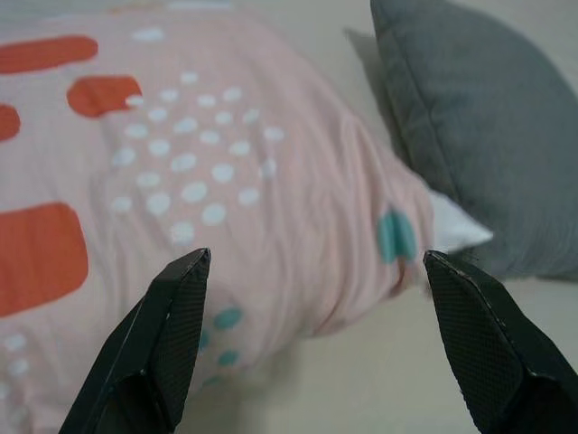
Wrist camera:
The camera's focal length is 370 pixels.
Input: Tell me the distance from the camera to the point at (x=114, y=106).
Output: Roughly 256mm
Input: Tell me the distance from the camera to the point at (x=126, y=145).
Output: Roughly 242mm
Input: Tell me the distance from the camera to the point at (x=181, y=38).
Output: Roughly 306mm
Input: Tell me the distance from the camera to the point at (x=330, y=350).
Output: Roughly 329mm
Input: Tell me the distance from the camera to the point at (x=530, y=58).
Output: Roughly 439mm
